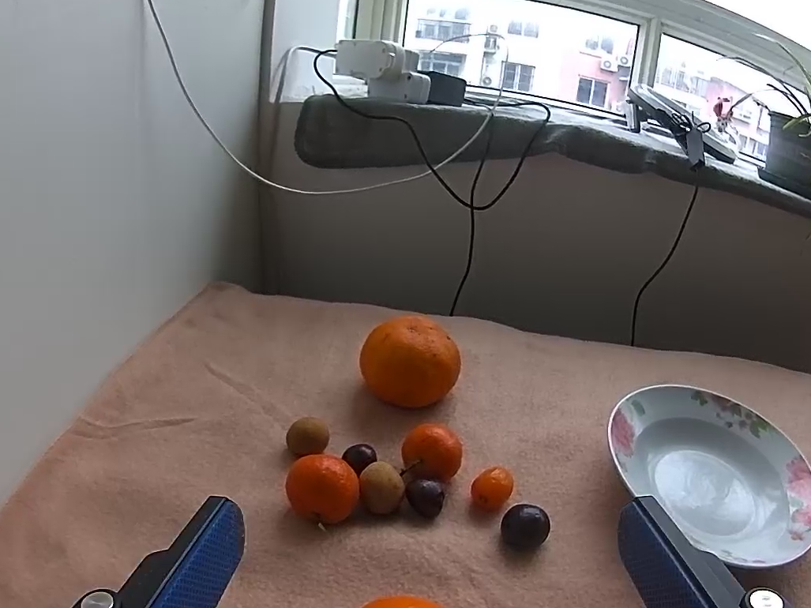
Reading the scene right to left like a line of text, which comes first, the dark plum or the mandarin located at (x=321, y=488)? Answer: The dark plum
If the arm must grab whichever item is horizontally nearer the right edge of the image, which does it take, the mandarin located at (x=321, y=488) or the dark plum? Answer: The dark plum
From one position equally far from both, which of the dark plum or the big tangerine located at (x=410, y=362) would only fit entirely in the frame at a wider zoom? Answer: The big tangerine
